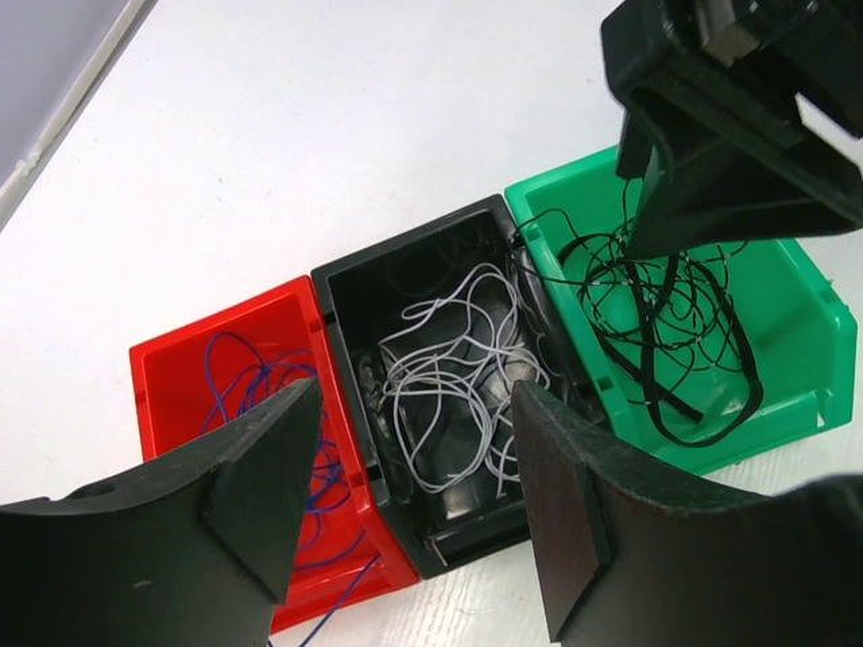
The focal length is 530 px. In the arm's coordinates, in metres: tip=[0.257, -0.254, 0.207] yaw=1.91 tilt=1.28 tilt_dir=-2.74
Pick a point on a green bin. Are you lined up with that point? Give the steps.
Green bin: pixel (801, 329)
Going straight down, the gripper lands at: (493, 469)
Offset right in the picture ≈ 0.165 m
Offset up in the picture ≈ 0.058 m
Picture right, in the arm's axes = (cos(yaw), sin(yaw)) = (cos(1.91), sin(1.91)) = (-0.333, 0.943)
Picture up, in the arm's axes = (-sin(yaw), cos(yaw)) = (-0.943, -0.333)
Move = offset right × picture right + offset up × picture up = 0.165 × (-0.333, 0.943) + 0.058 × (-0.943, -0.333) = (-0.110, 0.136) m
Goal = tip + move = (0.257, -0.254) + (-0.110, 0.136) = (0.147, -0.118) m
Distance to move = √((-0.110)² + 0.136²) = 0.175 m
Lined up (within 0.02 m)? 0.175 ≥ 0.02, so no
